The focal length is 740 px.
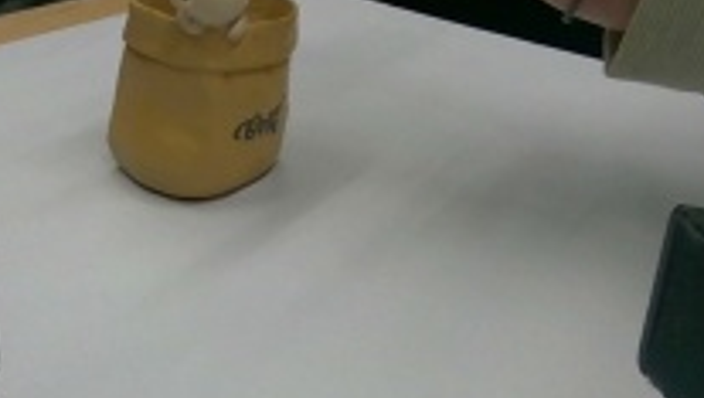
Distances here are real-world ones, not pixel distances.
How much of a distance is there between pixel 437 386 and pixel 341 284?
0.06 m

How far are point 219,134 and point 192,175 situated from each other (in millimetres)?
22

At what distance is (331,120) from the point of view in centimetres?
43.4

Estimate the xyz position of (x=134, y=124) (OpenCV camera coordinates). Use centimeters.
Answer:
(-9.5, -3.3, 31.7)

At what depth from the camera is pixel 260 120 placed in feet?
1.07

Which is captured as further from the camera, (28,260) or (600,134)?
(600,134)

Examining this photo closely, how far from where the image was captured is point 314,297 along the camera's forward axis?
282 millimetres

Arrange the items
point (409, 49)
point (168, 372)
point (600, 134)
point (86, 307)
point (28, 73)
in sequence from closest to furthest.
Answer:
point (168, 372) < point (86, 307) < point (28, 73) < point (600, 134) < point (409, 49)

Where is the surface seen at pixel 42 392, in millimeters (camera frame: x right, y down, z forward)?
(-95, 60, 214)

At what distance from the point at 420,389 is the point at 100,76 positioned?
0.30m

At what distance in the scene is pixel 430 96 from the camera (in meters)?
0.49

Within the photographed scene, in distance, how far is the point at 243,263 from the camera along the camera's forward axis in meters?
0.29

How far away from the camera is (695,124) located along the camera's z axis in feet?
1.69

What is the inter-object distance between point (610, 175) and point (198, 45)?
0.798ft

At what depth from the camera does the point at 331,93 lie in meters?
0.47

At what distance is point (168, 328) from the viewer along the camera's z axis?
0.25 meters

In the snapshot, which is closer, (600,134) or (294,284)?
(294,284)

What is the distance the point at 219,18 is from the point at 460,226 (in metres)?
0.14

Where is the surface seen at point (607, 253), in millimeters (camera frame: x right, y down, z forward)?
(114, 26, 348)

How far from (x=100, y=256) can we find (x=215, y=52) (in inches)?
3.68

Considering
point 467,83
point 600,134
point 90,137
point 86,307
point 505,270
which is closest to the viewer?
point 86,307

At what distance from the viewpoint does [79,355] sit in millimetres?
231

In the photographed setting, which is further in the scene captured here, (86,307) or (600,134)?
(600,134)
